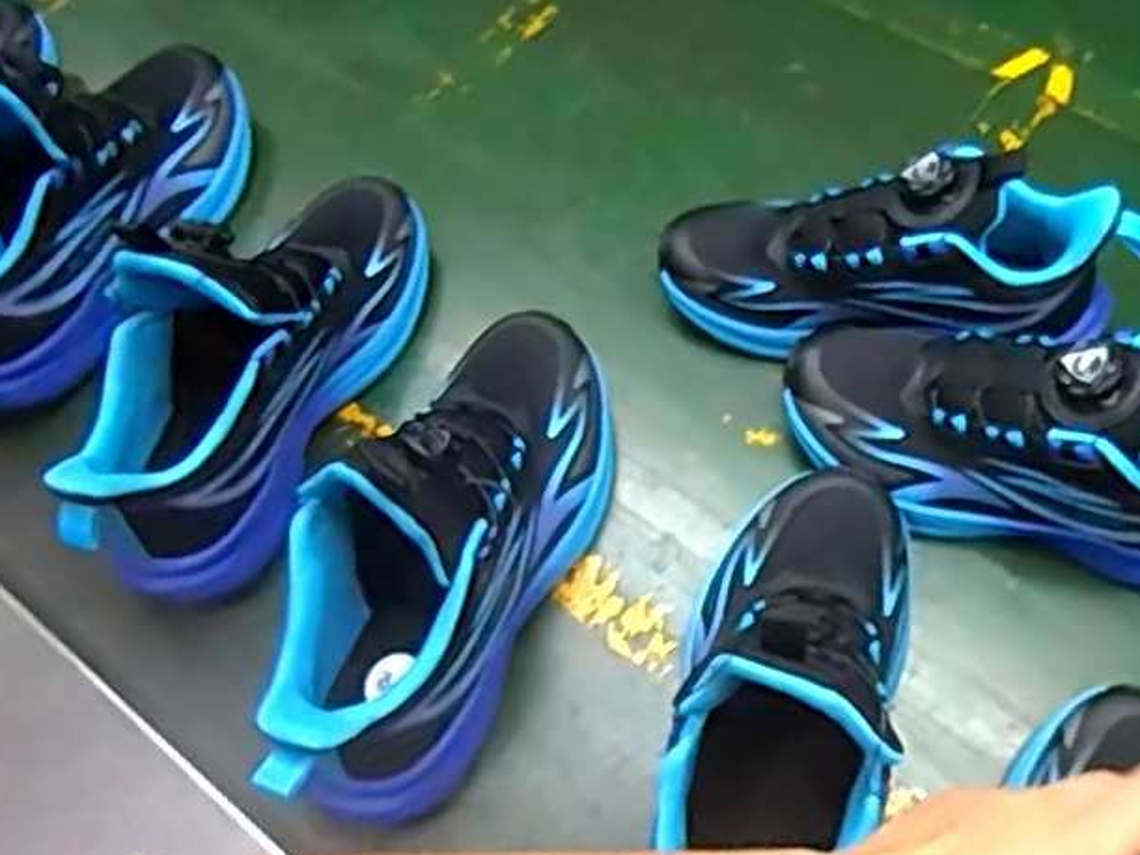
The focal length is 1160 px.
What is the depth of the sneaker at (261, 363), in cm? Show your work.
Opposite edges: (386, 179), (129, 588)
Real size parallel to the image plane ~ 24.2 cm
Apparent size = sqrt((386 - 129)**2 + (588 - 179)**2) = 483 px
Distance = focal length * real size / apparent size = 1160 * 24.2 / 483 = 58.1 cm
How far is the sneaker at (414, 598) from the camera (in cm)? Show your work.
Opposite edges: (551, 316), (292, 798)
Real size parallel to the image plane ~ 24.7 cm
Apparent size = sqrt((551 - 292)**2 + (798 - 316)**2) = 547 px
Distance = focal length * real size / apparent size = 1160 * 24.7 / 547 = 52.4 cm
